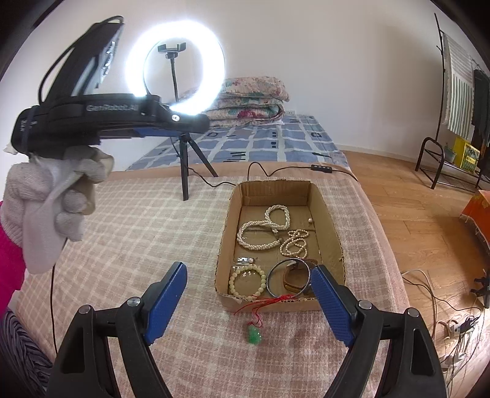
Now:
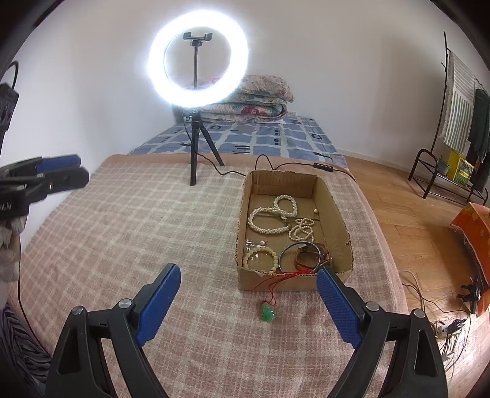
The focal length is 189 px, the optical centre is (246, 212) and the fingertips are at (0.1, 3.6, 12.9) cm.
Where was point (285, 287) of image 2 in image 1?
[270, 310]
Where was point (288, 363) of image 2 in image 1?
[273, 386]
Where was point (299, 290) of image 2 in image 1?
[288, 311]
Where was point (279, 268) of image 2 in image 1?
[267, 288]
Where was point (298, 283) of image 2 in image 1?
[282, 307]
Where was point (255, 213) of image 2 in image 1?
[245, 228]
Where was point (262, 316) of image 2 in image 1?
[248, 338]
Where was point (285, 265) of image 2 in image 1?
[274, 284]
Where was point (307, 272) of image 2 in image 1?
[289, 297]
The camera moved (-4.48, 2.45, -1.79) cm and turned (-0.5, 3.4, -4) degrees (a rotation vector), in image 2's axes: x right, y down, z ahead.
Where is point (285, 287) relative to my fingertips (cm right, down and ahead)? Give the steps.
Match in image 1: (270, 310)
Lens distortion: significant, but it mostly cancels in the depth
Without the rotation = (270, 310) rotated by (0.5, -3.4, 4) degrees = (252, 308)
Parallax in x = 252 - 285 = -33 px
Pixels from centre = 252 - 246 = 6 px
Depth = (focal length * move right - pixels from centre * move ahead) / parallax = (189 * (-4.48) - 6 * (-1.79)) / (-33) = (-846.72 - (-10.74)) / (-33) = -835.98 / (-33) = 25.3 cm
Right of the camera ≈ 5.6 cm
Down from the camera ≈ 10.8 cm
Offset = (right, down, depth) - fingertips = (5.6, 10.8, 25.3) - (0.1, 3.6, 12.9) = (5.5, 7.2, 12.4) cm
If I closed now, would that point be between the fingertips? no
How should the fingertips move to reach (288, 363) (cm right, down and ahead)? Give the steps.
Match in image 1: (273, 386)
Lens distortion: too large to triangulate
Depth by eye ≈ 17.8 cm
Right of the camera ≈ 5.3 cm
Down from the camera ≈ 19.2 cm
Offset = (right, down, depth) - fingertips = (5.3, 19.2, 17.8) - (0.1, 3.6, 12.9) = (5.2, 15.6, 4.9) cm
If I closed now, would that point be between the fingertips? no
